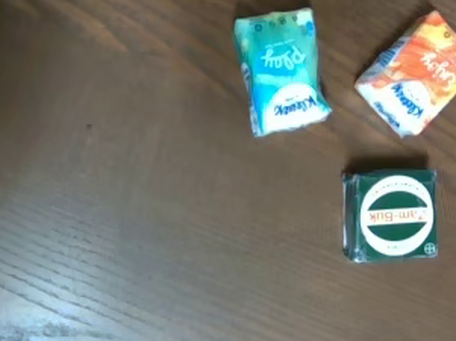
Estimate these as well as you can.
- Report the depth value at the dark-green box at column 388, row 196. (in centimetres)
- ~34.0 centimetres
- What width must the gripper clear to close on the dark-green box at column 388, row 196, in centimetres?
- ~6.5 centimetres
